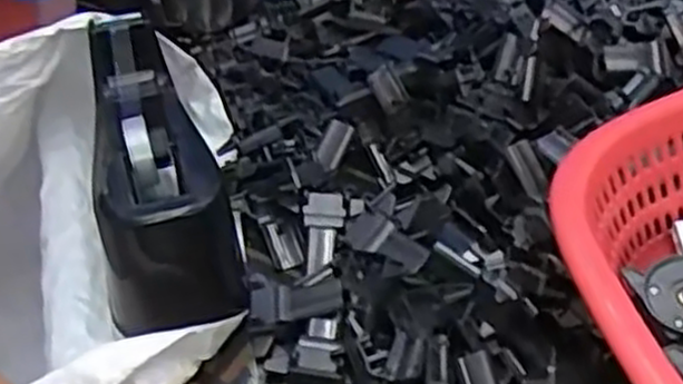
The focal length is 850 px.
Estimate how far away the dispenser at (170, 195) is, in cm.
53.4
